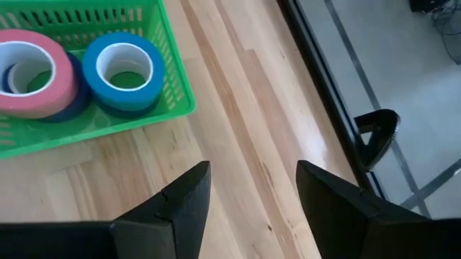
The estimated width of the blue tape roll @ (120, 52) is 0.059 m.
